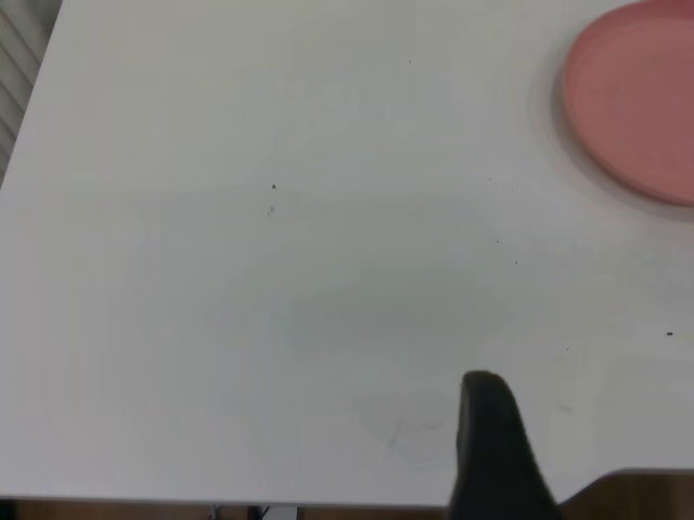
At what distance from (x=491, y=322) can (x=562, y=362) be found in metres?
0.05

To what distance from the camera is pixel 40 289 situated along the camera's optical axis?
1.542 ft

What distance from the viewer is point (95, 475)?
41.3 centimetres

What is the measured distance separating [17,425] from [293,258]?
0.21 meters

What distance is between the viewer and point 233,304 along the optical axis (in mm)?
459

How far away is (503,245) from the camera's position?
0.47m

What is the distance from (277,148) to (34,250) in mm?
191

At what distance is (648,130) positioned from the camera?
0.51m

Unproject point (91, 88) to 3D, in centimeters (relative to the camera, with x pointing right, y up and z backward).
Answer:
(-21.5, 14.7, -54.9)

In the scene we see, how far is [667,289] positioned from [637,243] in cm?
3.8

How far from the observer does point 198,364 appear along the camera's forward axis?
441 millimetres

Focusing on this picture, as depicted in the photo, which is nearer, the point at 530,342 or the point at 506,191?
the point at 530,342

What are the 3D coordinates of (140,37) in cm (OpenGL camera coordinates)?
(-18.2, 19.7, -57.1)

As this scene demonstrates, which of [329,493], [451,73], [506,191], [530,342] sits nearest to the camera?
[329,493]

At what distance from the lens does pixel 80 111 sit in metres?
0.54

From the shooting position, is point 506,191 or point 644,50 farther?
point 644,50

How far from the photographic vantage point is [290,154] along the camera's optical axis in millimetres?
512

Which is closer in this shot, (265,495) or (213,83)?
(265,495)

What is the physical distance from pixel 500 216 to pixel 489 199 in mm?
15

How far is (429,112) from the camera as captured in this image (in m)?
0.53

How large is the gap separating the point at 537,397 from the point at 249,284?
0.21 m

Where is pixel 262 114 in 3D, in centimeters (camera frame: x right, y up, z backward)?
(-7.3, 12.3, -52.9)

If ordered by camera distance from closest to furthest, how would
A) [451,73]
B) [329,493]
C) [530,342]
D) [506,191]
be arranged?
[329,493]
[530,342]
[506,191]
[451,73]
